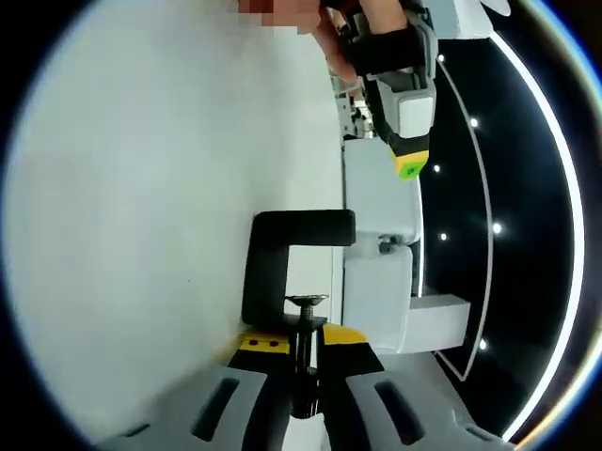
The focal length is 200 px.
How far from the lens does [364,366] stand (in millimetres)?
62

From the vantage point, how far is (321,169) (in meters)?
0.312

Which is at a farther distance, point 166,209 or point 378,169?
point 378,169

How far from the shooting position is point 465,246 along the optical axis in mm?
2847

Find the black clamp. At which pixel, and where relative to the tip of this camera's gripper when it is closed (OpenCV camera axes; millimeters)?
(282, 258), offset (-28, -36, -10)

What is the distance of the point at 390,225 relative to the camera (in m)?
0.655

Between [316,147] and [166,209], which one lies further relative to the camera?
[316,147]

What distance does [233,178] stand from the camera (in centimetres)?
8.8

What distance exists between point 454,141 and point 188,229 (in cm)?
435.9

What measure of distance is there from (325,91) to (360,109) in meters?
3.839

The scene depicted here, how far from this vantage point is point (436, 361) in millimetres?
2700

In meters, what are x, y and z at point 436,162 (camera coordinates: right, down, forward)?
(2.891, -1.462, 3.698)

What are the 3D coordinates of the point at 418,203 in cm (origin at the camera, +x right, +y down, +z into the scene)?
(37.5, -7.9, 61.6)

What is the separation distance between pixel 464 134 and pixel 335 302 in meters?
3.893

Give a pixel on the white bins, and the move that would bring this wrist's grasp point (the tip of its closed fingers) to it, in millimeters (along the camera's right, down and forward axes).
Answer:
(376,282), offset (222, 143, 524)

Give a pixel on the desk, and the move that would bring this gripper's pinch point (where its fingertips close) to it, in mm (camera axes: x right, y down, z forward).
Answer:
(141, 207), offset (-59, -61, -87)

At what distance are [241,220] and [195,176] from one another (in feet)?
0.120

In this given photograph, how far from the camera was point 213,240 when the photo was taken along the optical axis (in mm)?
74

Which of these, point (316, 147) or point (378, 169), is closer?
point (316, 147)

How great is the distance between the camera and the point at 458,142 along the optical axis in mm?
2758
